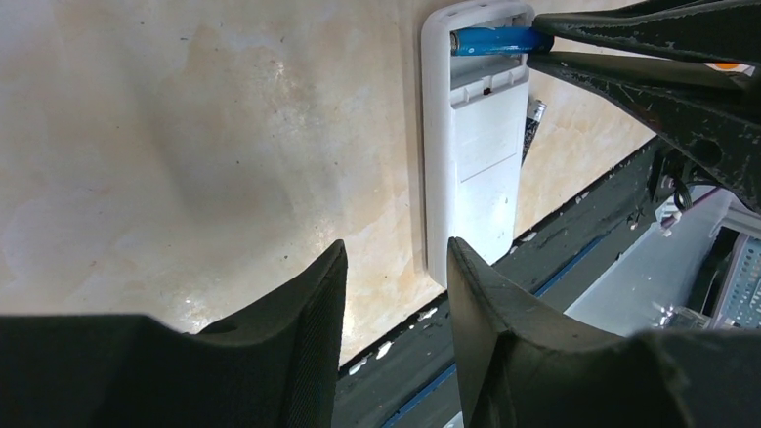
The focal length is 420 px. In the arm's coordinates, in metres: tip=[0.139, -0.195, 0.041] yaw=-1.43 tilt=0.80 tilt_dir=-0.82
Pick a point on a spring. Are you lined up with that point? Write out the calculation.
Spring: pixel (454, 43)
Spot straight below the gripper: (348, 214)
Gap right in the picture ≈ 0.040 m
Gap up in the picture ≈ 0.064 m
Picture right, in the arm's axes = (cos(yaw), sin(yaw)) = (cos(-1.43), sin(-1.43)) = (0.140, -0.990)
Picture up, in the arm's axes = (-sin(yaw), cos(yaw)) = (0.990, 0.140)
Move = gap right × picture right + gap up × picture up = 0.040 × (0.140, -0.990) + 0.064 × (0.990, 0.140) = (0.069, -0.031) m
Target = tip + move = (0.139, -0.195) + (0.069, -0.031) = (0.208, -0.226) m
Length of the move = √(0.069² + (-0.031)²) = 0.076 m
Lined up (within 0.02 m)? 0.076 ≥ 0.02, so no
